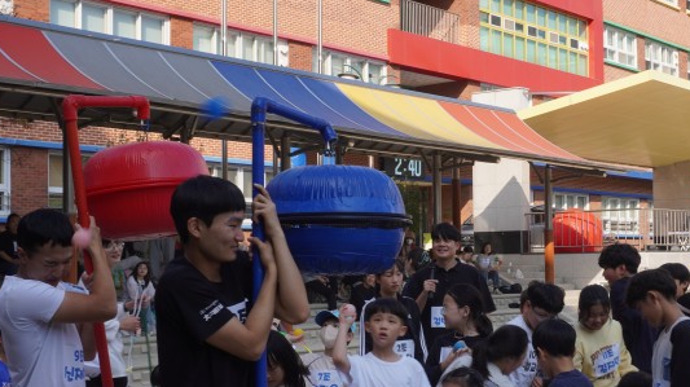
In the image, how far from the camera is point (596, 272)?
1013 inches

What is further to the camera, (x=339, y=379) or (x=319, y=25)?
(x=319, y=25)

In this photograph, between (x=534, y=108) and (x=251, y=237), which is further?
(x=534, y=108)

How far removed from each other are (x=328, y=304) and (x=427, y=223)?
484 inches

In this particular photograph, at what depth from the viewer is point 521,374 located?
20.3 ft

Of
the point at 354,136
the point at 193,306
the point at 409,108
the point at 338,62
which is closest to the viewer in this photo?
the point at 193,306

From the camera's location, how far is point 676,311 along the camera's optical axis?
5.16 metres

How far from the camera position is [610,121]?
24905mm

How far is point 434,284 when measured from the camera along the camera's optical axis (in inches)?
280

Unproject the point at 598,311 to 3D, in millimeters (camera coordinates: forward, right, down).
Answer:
(6100, 1654, 768)

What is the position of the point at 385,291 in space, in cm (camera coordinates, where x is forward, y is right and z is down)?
(716, 30, 74)

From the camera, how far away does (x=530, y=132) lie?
2209cm

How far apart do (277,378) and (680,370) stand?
7.40ft

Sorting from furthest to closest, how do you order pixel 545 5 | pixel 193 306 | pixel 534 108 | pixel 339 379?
pixel 545 5 → pixel 534 108 → pixel 339 379 → pixel 193 306

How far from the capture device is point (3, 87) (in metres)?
12.3

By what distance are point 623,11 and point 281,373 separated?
38352 millimetres

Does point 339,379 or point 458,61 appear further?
point 458,61

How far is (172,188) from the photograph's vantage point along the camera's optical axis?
3.76 meters

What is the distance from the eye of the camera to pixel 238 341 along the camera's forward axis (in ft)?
10.2

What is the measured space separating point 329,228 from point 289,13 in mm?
25145

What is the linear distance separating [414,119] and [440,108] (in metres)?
2.01

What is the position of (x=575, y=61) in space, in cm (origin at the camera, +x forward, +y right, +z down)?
(3781, 923, -530)

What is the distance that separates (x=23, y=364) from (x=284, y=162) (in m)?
12.5
